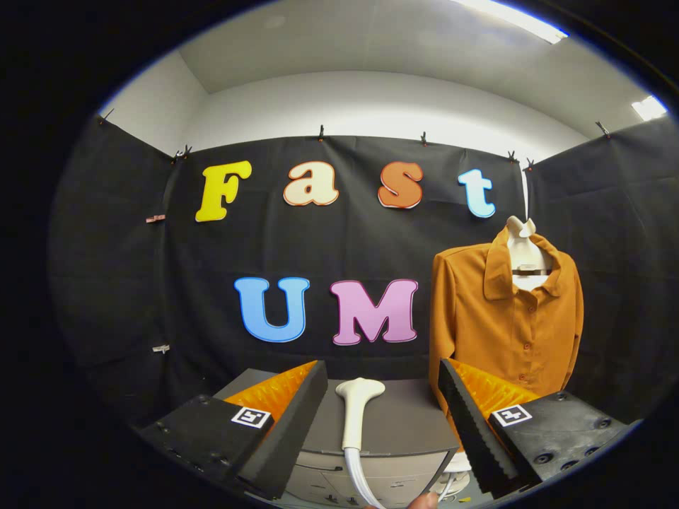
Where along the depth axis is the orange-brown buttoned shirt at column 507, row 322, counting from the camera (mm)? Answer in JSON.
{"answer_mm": 373}
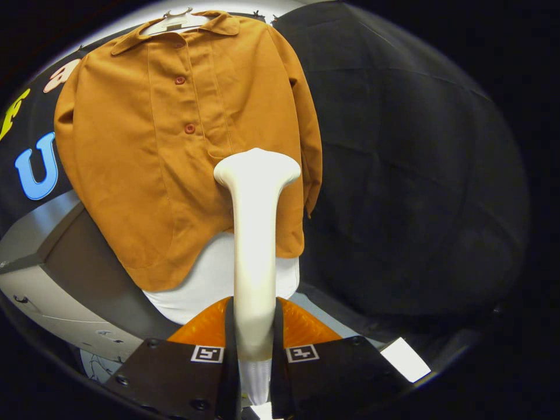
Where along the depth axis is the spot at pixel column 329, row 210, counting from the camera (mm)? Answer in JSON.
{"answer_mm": 799}
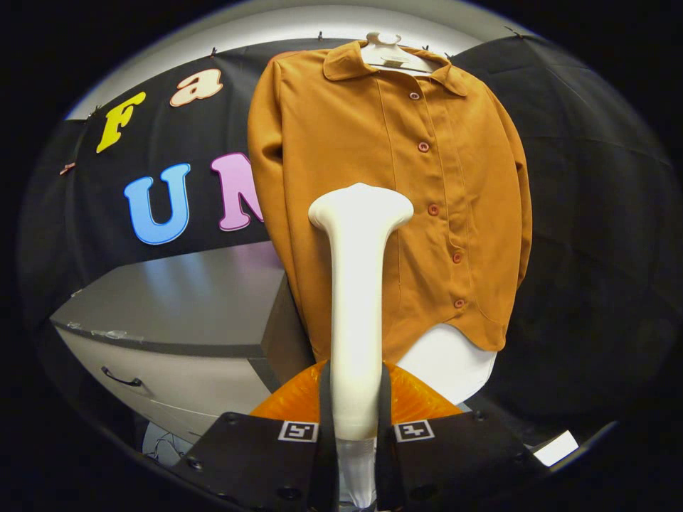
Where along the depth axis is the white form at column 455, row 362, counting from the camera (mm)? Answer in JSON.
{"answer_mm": 345}
